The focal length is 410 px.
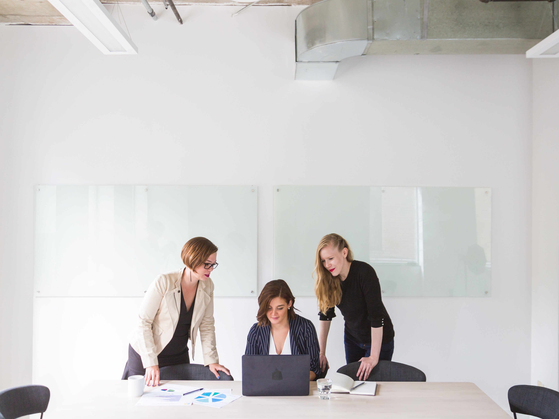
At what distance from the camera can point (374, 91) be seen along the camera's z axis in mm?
3598

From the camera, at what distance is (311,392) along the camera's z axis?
228 cm

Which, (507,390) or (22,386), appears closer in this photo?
(22,386)

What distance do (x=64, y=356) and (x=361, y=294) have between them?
8.60ft

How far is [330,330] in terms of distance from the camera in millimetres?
3558

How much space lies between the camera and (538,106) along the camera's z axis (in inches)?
137

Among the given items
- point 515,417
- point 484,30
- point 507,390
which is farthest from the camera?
point 507,390

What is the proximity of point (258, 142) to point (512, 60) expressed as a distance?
92.6 inches

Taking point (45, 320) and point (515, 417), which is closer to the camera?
point (515, 417)

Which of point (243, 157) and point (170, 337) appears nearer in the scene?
point (170, 337)

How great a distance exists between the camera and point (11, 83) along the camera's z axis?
3632mm

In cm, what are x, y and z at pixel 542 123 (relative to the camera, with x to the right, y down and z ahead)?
(222, -72, 343)

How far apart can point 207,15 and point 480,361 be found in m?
3.83

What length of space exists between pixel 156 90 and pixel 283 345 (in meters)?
2.42

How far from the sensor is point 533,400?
7.32ft

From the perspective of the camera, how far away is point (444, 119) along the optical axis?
3593 millimetres

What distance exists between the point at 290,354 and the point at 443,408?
880 millimetres

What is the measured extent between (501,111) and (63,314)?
4209 millimetres

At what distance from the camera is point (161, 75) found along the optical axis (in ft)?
11.9

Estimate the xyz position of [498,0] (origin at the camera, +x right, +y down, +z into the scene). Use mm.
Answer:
(1552, -1476, 2879)

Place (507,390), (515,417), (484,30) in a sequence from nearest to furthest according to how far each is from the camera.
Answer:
(515,417), (484,30), (507,390)

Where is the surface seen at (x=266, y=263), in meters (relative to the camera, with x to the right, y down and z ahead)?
(-0.11, 0.47, 3.59)

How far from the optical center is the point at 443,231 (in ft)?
11.7
